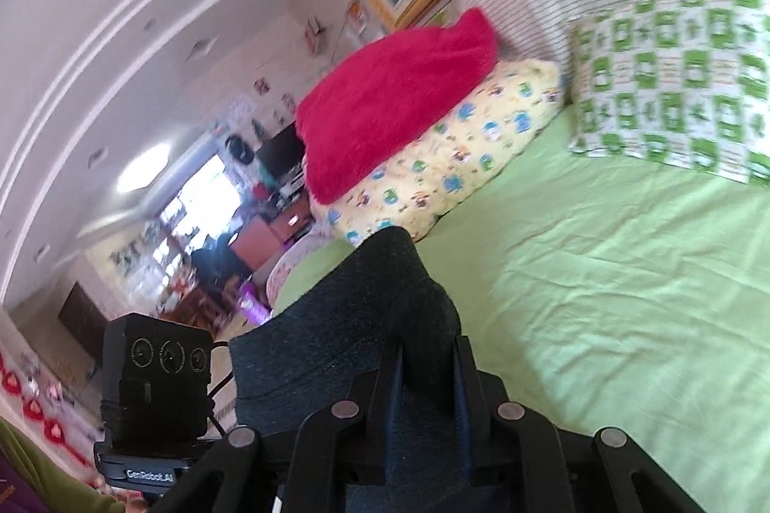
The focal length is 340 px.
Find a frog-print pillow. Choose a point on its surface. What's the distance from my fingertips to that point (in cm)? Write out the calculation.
Where the fingertips would meet: at (429, 350), depth ≈ 12.9 cm
Frog-print pillow: at (466, 148), depth ≈ 54.3 cm
Forward = object depth − fingertip depth = 54.3 − 12.9 = 41.4 cm
Right of the fingertips ≈ 6.5 cm
Down from the fingertips ≈ -21.6 cm
Total distance = √(forward² + right² + down²) = √(41.4² + 6.5² + (-21.6)²) = 47.1 cm
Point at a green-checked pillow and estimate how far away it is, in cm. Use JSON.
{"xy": [684, 79], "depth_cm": 24.5}
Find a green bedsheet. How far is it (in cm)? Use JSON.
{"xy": [696, 313], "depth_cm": 20.3}
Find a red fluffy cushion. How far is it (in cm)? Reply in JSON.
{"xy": [389, 91], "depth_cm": 52.9}
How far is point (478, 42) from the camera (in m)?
0.527
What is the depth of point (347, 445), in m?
0.073
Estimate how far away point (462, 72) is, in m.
0.527
